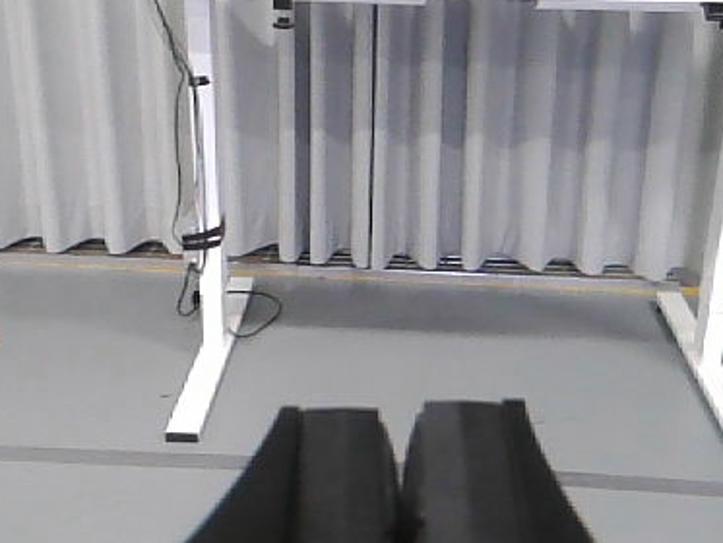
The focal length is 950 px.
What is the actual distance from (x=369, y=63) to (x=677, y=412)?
1.018 meters

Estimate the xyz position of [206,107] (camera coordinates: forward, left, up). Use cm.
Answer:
(178.7, 29.0, 30.7)

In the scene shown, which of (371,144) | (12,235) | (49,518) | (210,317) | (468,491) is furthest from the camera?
(12,235)

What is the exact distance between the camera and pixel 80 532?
4.949 ft

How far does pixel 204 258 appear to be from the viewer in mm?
1914

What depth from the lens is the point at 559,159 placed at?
2313mm

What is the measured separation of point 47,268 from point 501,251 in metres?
1.136

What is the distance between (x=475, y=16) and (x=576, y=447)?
0.982 metres

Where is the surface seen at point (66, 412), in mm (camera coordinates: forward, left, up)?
(1818, 546, -260)

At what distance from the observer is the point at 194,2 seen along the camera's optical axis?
171.5 cm

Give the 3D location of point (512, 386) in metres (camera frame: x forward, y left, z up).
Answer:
(1.913, -0.303, -0.231)

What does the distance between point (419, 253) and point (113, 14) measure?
92.7 cm

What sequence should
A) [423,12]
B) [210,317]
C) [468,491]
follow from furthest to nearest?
[423,12], [210,317], [468,491]

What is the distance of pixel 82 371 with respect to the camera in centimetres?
195.6

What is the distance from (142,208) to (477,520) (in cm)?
242.6

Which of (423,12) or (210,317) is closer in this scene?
(210,317)

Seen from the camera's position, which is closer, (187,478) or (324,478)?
(324,478)

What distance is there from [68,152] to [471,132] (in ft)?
3.264

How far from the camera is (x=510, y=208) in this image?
238.0 cm

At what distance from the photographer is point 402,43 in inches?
85.90

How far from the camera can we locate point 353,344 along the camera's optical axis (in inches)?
82.23

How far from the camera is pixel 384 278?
2.388 metres

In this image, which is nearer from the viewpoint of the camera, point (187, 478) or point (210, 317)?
point (187, 478)
